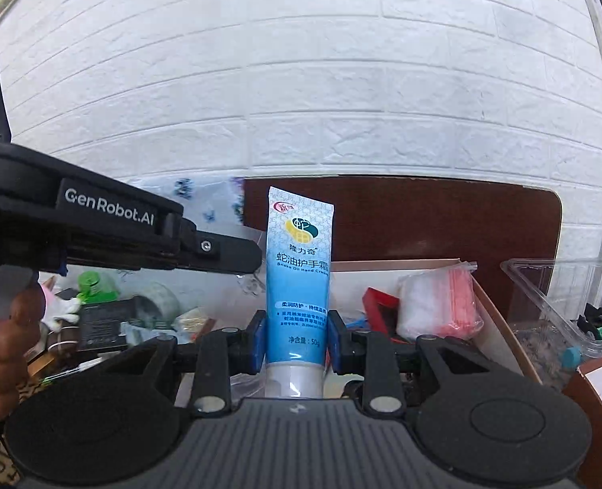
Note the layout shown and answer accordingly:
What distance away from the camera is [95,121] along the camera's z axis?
418mm

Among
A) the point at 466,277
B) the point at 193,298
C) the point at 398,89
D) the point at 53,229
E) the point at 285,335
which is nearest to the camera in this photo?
the point at 53,229

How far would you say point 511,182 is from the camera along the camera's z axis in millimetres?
369

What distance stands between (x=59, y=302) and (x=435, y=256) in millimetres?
630

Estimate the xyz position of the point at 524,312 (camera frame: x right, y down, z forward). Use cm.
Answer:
(32.3, 9.8, 33.5)

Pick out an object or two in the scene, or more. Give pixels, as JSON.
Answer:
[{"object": "open cardboard box", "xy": [494, 306]}]

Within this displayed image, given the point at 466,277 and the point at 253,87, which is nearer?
the point at 466,277

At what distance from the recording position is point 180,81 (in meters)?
0.39

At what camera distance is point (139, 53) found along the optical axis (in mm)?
377

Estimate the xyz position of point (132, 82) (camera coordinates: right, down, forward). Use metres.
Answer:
(-0.285, -0.277, 0.393)

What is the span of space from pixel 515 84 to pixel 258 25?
40.4 cm

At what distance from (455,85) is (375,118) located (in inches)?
5.38

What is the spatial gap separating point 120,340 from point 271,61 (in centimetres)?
45.1

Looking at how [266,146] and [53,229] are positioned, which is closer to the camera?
[53,229]

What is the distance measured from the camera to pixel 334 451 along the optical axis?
4.3 centimetres

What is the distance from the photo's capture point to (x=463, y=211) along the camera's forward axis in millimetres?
354

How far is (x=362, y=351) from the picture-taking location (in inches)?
3.69

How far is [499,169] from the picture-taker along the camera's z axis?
36.8cm
